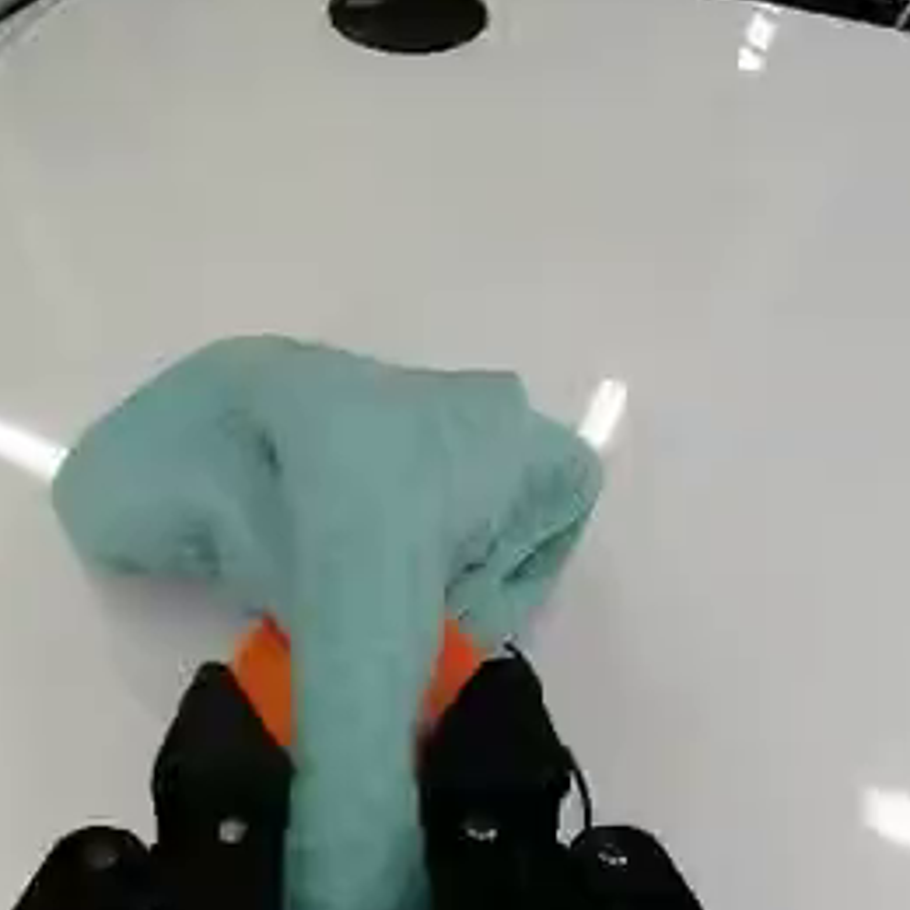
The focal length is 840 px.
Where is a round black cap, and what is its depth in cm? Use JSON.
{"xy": [404, 8], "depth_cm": 46.5}
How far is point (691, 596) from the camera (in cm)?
26.3
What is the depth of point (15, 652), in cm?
25.1
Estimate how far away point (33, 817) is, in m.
0.225
